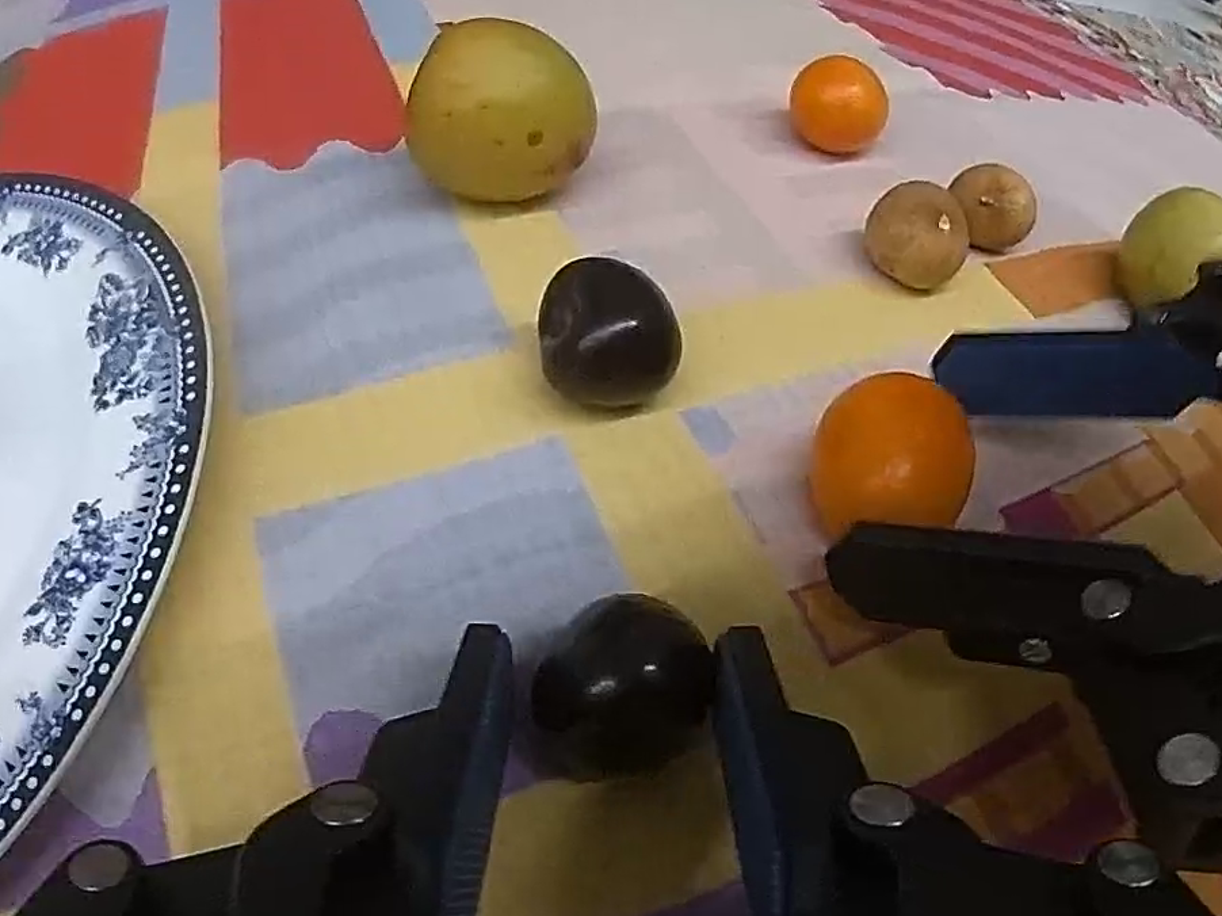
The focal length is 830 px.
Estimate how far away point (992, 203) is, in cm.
20.9
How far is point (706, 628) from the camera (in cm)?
13.7
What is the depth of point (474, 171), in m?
0.190
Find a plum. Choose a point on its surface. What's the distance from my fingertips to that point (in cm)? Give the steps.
Where the fingertips would meet: pixel (609, 656), depth ≈ 13.1 cm
Plum: pixel (622, 701), depth ≈ 10.9 cm
Forward = object depth - fingertip depth = 10.9 - 13.1 = -2.2 cm
Right of the fingertips ≈ 0.2 cm
Down from the fingertips ≈ 0.1 cm
Straight-line distance = √(forward² + right² + down²) = √((-2.2)² + 0.2² + 0.1²) = 2.2 cm
